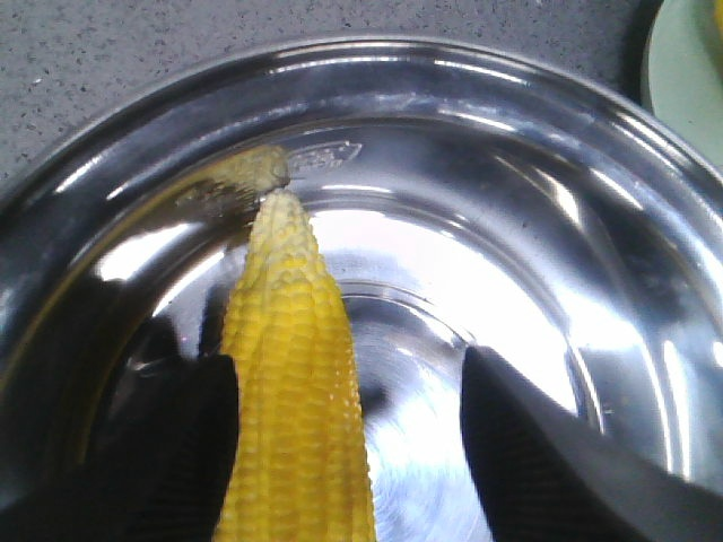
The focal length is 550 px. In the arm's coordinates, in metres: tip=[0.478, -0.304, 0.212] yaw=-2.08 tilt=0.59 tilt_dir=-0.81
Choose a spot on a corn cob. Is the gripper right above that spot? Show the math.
Corn cob: pixel (299, 488)
Where the gripper would land: (320, 377)
Offset right in the image ≈ -0.005 m
Offset up in the image ≈ -0.028 m
Image right, in the arm's axes = (cos(yaw), sin(yaw)) = (cos(-2.08), sin(-2.08)) = (-0.487, -0.873)
Image up, in the arm's axes = (-sin(yaw), cos(yaw)) = (0.873, -0.487)
Move = offset right × image right + offset up × image up = -0.005 × (-0.487, -0.873) + (-0.028) × (0.873, -0.487) = (-0.022, 0.018) m
New position = tip + move = (0.478, -0.304) + (-0.022, 0.018) = (0.456, -0.286) m
Length of the move = √((-0.022)² + 0.018²) = 0.028 m
Lined up (within 0.02 m)? 0.028 ≥ 0.02, so no
